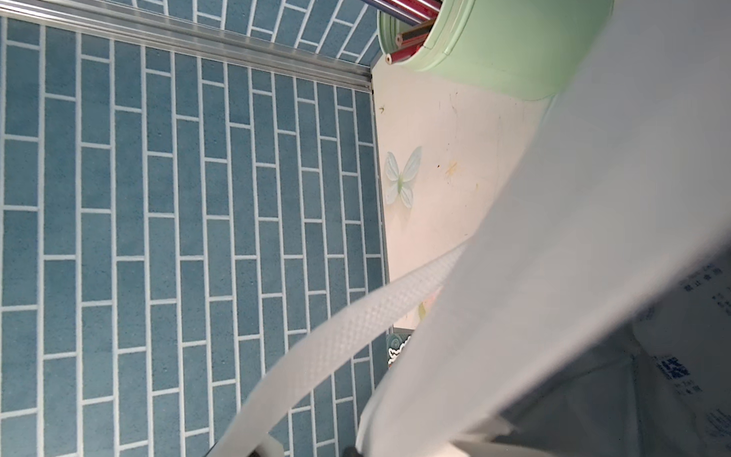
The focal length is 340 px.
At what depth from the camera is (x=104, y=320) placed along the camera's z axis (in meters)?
0.459

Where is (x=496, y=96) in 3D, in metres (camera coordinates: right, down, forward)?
(0.145, -0.134, 0.396)

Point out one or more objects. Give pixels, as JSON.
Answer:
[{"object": "strap", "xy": [313, 351]}]

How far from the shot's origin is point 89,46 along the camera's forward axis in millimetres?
526

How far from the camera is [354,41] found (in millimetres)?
657

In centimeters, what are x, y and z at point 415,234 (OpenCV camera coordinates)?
(7.8, 1.1, 52.8)

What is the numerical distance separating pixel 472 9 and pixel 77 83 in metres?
0.565

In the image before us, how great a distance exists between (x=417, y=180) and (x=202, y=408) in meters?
0.466

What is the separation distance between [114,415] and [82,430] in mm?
38

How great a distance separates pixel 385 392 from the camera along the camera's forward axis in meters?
0.098

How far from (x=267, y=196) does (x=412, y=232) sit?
26.5cm

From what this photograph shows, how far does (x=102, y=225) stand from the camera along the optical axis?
483 mm

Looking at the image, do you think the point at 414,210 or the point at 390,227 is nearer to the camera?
the point at 414,210

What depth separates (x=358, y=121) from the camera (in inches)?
28.55

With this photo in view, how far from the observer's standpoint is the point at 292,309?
0.584m

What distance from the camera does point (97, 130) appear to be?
19.92 inches

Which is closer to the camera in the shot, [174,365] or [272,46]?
[174,365]

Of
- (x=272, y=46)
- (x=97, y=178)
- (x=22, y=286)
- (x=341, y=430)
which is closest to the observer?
(x=22, y=286)
